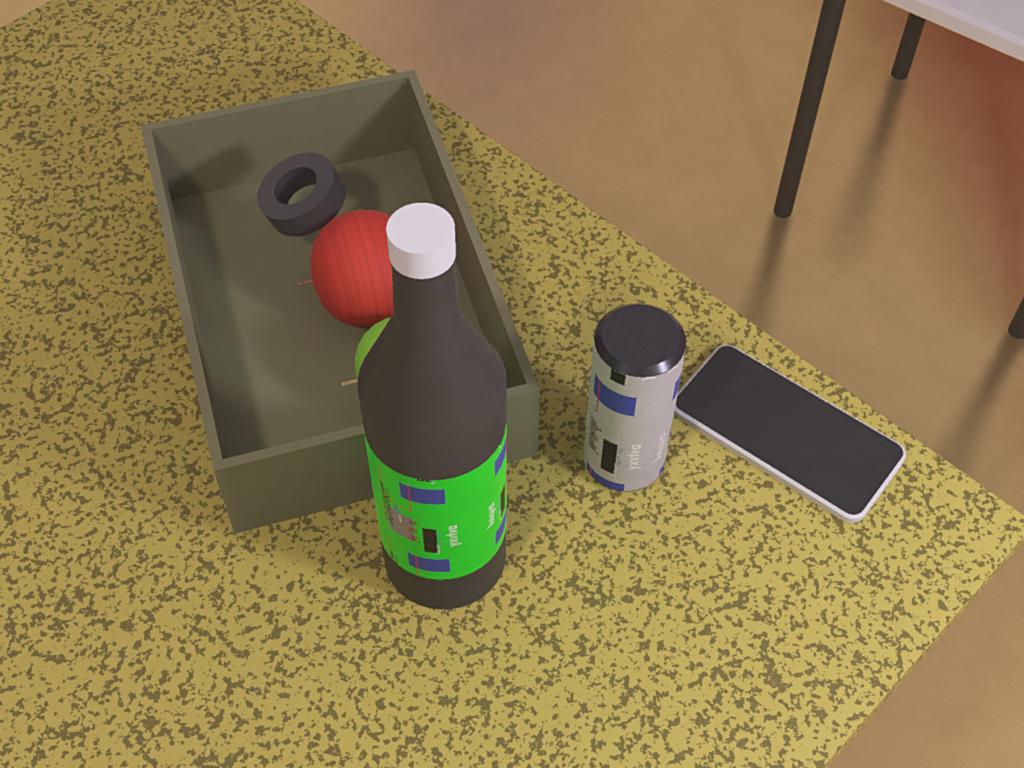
Find the distance between the bottle located at (x=435, y=425) and the camera. Tell me briefly.
Answer:
Roughly 657mm.
What's the z-distance of the point at (x=279, y=79) from the camera? Tell me briefly.
Answer:
Its depth is about 1086mm.
I want the one farther from the camera, the point at (x=397, y=181) or the phone located at (x=789, y=433). Tell me briefly.
Answer:
The point at (x=397, y=181), it's more distant.
camera to the point at (x=429, y=502) longer than camera to the point at (x=29, y=310)? True or false?
Answer:
false
Estimate the distance between the camera and the can located at (x=632, y=395). Tell me briefly.
Answer:
Roughly 771mm.
Taking 1500mm as the threshold, is the point at (x=160, y=390) beyond it from the camera? True or false?
Answer:
false
Find the distance between the point at (x=464, y=104) and the camera. Tell me briefly.
Answer:
2151mm, roughly.
